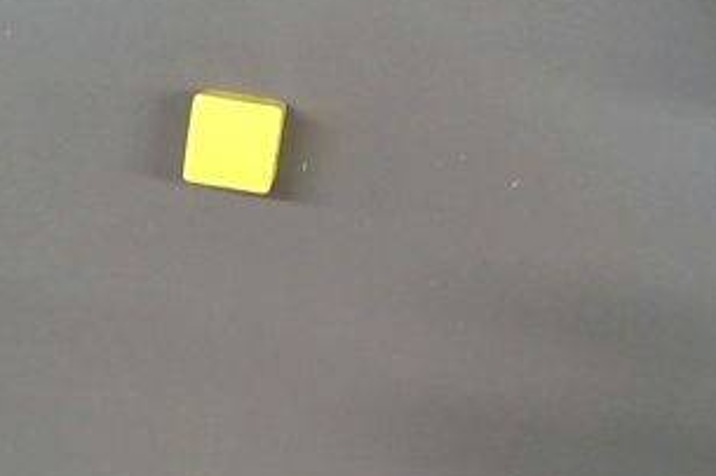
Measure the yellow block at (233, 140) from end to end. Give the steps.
Physical size ~ 5.3 cm
Endpoints: (226, 189), (240, 94)
Size in the image = sqrt((240 - 226)**2 + (189 - 94)**2) = 96 px
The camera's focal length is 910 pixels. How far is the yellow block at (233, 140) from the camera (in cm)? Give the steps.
Depth = focal length * physical size / size in the image = 910 * 5.3 / 96 = 50.2 cm
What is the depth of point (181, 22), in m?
0.54
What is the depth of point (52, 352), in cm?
58.5
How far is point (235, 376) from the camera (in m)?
0.59
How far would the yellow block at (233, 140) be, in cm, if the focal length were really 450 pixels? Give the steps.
Depth = focal length * physical size / size in the image = 450 * 5.3 / 96 = 24.8 cm
